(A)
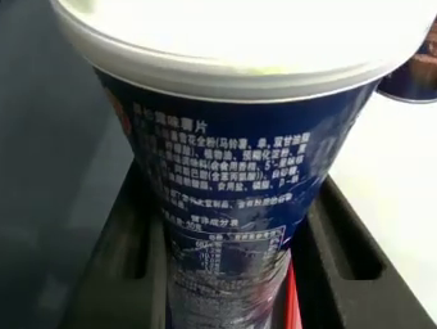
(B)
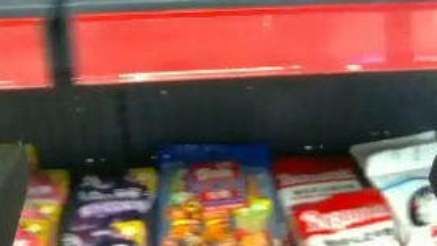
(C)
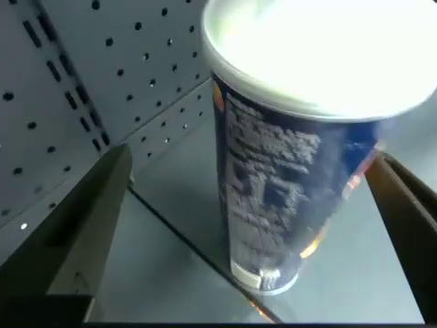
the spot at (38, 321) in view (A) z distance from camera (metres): 0.24
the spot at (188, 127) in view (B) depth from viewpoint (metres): 0.76
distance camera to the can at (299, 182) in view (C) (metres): 0.11
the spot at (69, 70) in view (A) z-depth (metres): 0.38
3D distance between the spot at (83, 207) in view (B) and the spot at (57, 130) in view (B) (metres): 0.12
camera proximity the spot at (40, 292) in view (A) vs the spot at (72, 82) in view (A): spot at (40, 292) in view (A)
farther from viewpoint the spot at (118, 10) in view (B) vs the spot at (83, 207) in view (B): spot at (83, 207) in view (B)
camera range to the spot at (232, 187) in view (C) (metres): 0.13
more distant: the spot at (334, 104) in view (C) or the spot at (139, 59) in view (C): spot at (139, 59) in view (C)
